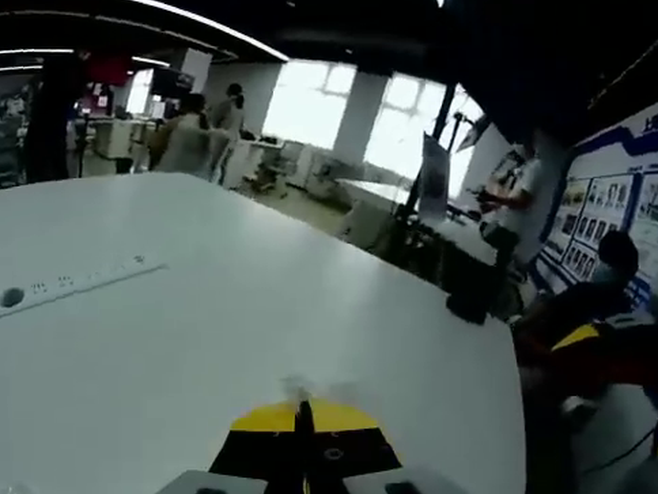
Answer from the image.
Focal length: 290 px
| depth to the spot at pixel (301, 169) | 473.3 cm |
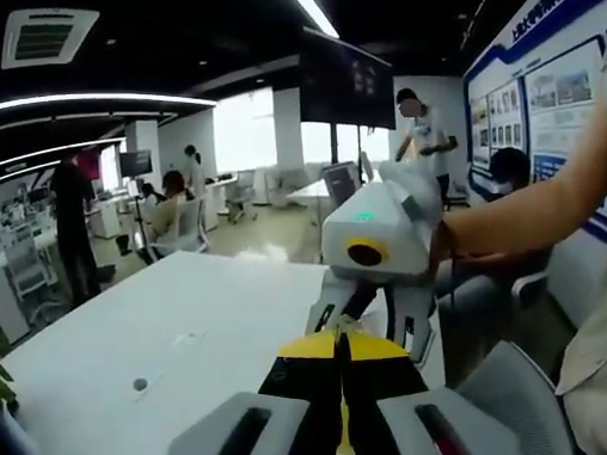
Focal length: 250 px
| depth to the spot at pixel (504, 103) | 185.0 cm |
